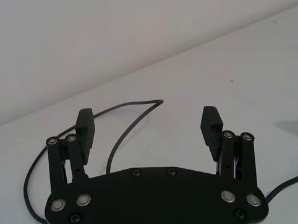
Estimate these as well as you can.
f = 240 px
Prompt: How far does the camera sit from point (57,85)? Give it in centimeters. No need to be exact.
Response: approximately 52 cm

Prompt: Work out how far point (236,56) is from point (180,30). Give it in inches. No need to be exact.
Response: approximately 6 in

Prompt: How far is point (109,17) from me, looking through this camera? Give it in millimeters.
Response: approximately 515 mm

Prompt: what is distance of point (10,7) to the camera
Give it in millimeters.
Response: approximately 419 mm

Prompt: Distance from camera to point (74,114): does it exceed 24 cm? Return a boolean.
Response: true

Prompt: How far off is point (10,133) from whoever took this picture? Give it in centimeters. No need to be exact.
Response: approximately 49 cm

